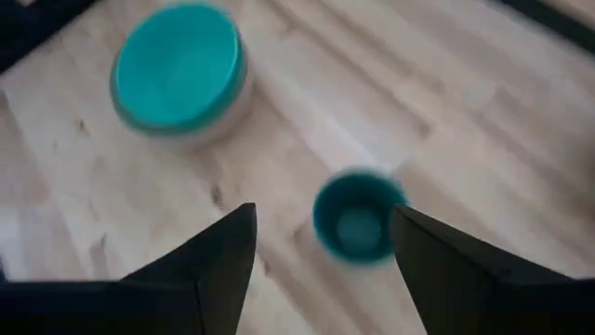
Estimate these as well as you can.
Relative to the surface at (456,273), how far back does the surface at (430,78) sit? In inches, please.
12.4
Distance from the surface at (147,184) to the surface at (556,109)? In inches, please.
20.0
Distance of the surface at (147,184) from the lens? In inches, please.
14.6
